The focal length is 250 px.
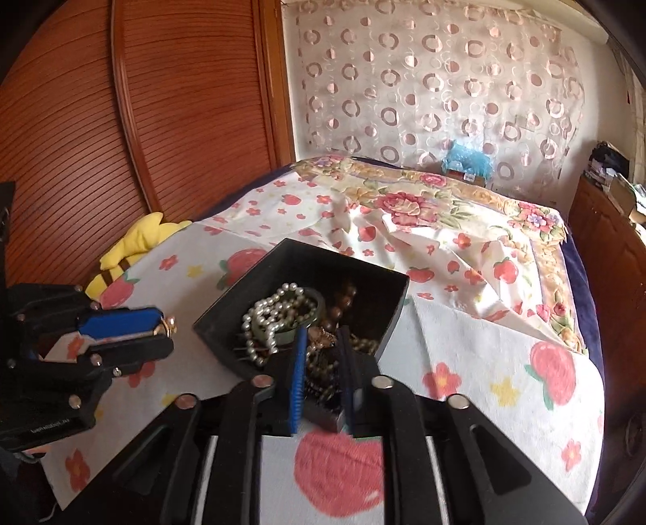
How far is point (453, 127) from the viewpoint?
1413 millimetres

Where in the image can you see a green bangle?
[319,300]

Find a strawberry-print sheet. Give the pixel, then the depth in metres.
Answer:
[525, 364], 0.171 metres

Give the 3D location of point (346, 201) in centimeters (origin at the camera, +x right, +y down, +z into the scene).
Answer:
(9.8, -28.0, 94.6)

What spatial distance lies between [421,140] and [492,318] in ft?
5.498

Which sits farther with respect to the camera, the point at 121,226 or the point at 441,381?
the point at 121,226

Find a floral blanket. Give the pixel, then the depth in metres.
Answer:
[424, 205], 0.952 metres

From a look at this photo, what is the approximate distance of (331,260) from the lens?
0.225m

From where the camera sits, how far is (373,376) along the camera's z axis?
0.278 ft

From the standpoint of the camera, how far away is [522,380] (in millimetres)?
160

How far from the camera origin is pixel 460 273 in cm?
56.2

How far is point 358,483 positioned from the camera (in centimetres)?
12.7

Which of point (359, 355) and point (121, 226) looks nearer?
point (359, 355)

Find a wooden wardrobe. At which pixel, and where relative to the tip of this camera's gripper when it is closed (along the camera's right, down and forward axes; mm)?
(141, 120), offset (-595, -538, 414)

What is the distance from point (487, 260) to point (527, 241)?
401 millimetres

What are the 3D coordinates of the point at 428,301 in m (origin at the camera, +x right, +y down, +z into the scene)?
(0.112, 0.030, 0.243)

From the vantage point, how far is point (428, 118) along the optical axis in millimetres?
1452

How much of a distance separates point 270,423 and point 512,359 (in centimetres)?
23.3

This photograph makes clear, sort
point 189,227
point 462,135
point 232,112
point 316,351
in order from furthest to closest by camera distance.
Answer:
point 462,135 → point 232,112 → point 189,227 → point 316,351

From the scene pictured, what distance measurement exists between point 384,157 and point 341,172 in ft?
2.900

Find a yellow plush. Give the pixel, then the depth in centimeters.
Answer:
(133,246), 48.1 centimeters

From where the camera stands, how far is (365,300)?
21.9 cm

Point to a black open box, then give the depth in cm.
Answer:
(250, 278), 21.6 cm
